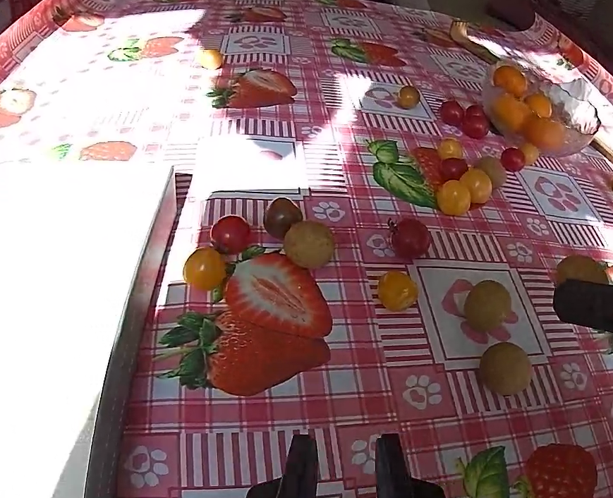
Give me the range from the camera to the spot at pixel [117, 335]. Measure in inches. Looking through the camera, the spot at pixel [117, 335] is about 6.2 inches away.
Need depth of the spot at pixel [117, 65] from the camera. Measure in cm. Along the camera's viewing axis, the spot at pixel [117, 65] is 40.6 centimeters out.
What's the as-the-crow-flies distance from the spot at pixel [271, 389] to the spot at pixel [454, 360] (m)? The estimated distance from the spot at pixel [454, 360] to the spot at pixel [271, 389] is 0.094 meters.
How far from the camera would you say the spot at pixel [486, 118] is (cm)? Seen from the camera, the spot at pixel [486, 118] lies at a depth of 37.5 centimeters.
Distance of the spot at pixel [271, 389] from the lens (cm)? From the lens, the spot at pixel [271, 389] is about 18.6 centimeters away.
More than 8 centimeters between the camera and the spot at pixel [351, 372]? yes
